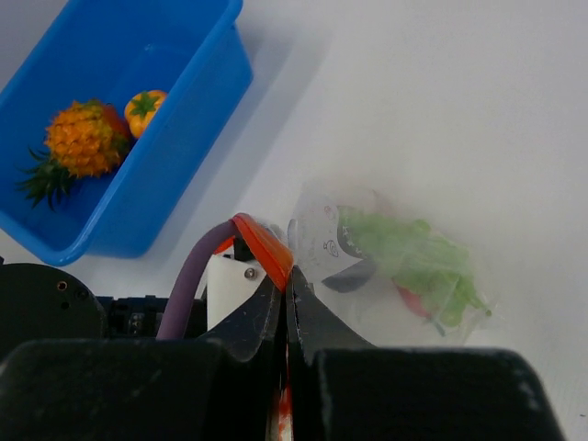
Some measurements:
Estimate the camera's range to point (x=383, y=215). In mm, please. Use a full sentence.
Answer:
The range from the camera to point (x=383, y=215) is 415mm.
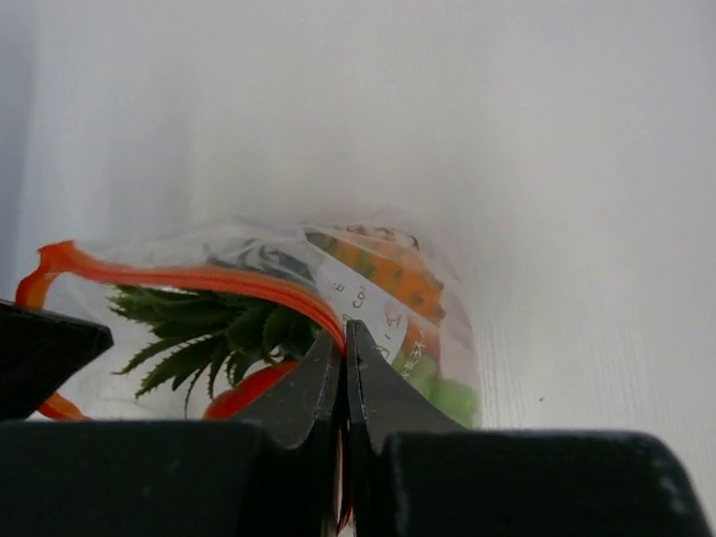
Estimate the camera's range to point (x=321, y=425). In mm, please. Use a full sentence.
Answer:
The range from the camera to point (x=321, y=425) is 74mm.
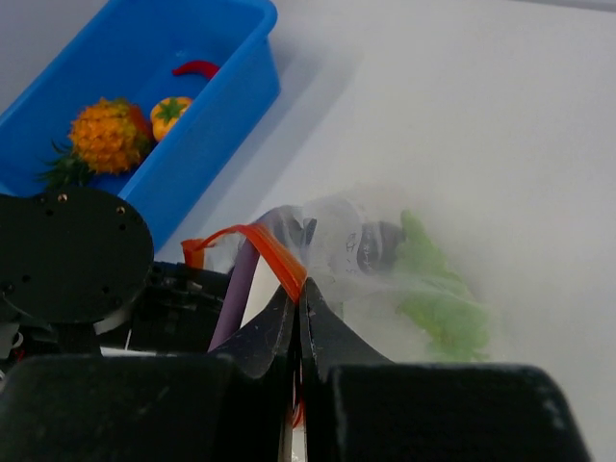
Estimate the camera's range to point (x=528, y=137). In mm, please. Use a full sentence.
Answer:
The range from the camera to point (x=528, y=137) is 441mm.
